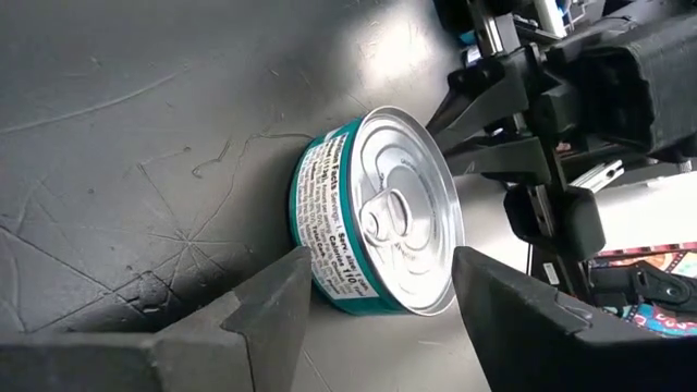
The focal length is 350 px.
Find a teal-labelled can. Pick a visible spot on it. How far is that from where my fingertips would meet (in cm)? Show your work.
Where the fingertips would meet: pixel (384, 261), depth ≈ 11.0 cm
Teal-labelled can: pixel (376, 216), depth ≈ 12.4 cm
Ahead = object depth − fingertip depth = 12.4 − 11.0 = 1.4 cm
Right of the fingertips ≈ -0.1 cm
Down from the fingertips ≈ -1.3 cm
Straight-line distance = √(ahead² + right² + down²) = √(1.4² + (-0.1)² + (-1.3)²) = 1.9 cm
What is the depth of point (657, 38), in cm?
14.3
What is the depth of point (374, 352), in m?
0.15
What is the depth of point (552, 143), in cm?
18.7
